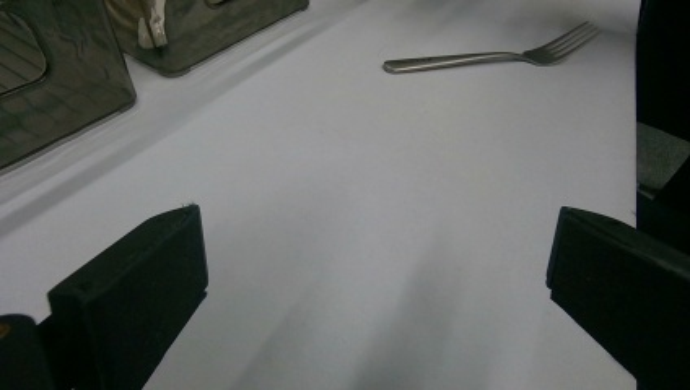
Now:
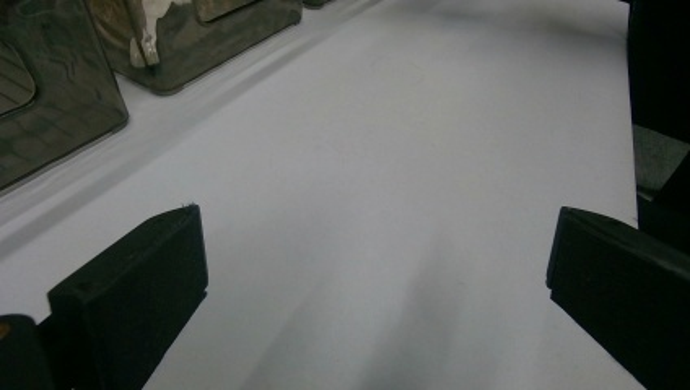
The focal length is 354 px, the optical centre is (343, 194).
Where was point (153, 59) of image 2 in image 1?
[161, 40]
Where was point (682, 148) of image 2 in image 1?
[687, 148]
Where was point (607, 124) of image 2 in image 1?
[611, 120]
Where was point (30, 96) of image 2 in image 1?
[40, 73]
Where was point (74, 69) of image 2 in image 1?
[83, 47]
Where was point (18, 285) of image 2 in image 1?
[29, 256]
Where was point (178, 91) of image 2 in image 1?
[184, 73]
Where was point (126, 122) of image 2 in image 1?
[133, 102]
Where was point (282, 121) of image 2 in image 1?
[287, 106]
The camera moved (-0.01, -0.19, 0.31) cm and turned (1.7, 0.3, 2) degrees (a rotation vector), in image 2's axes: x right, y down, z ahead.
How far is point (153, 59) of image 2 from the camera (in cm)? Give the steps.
Match in image 1: (161, 40)
Lens distortion: small
Without the rotation = (161, 40) rotated by (-1.7, -0.3, -2) degrees = (156, 58)
Shift in x = 156 − 153 = 3 px, too small to triangulate
Depth ≈ 19.3 cm
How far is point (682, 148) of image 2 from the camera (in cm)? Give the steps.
Match in image 1: (687, 148)
Lens distortion: small
Without the rotation = (687, 148) rotated by (-1.7, -0.3, -2) degrees = (680, 147)
Shift in x = 680 − 682 = -2 px, too small to triangulate
Depth ≈ 110.8 cm
